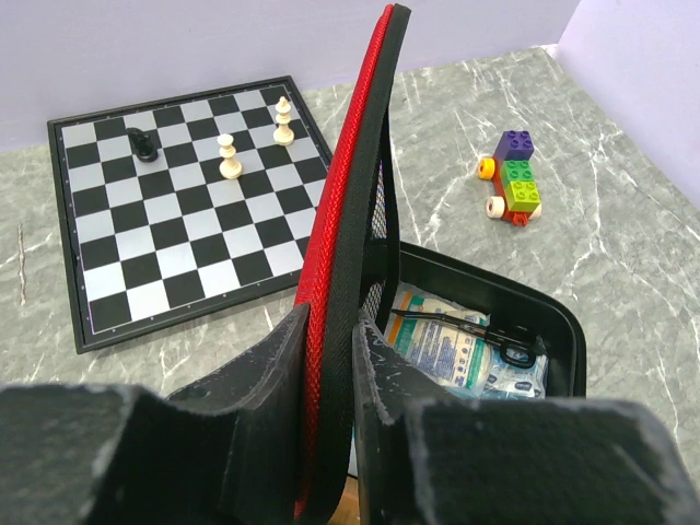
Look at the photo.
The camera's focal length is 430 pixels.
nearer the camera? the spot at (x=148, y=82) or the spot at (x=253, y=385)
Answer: The spot at (x=253, y=385)
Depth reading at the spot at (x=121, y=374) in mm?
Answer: 404 millimeters
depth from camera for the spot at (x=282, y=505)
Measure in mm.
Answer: 85 millimeters
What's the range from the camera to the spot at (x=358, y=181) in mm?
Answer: 150 millimeters
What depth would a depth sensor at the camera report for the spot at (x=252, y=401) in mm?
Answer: 70 millimeters
